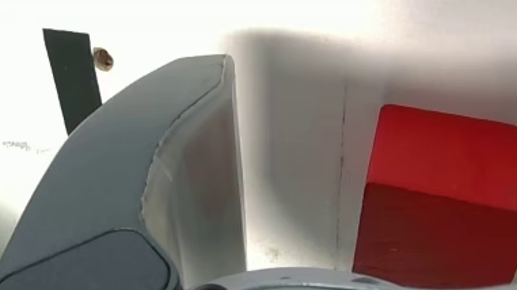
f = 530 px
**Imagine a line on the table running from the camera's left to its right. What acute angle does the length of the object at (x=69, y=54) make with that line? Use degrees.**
~88°.

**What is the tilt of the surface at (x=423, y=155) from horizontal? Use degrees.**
~88°.

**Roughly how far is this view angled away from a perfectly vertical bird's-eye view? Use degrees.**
~38°.

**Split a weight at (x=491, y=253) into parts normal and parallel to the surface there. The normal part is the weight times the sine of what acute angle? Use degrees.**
~85°.

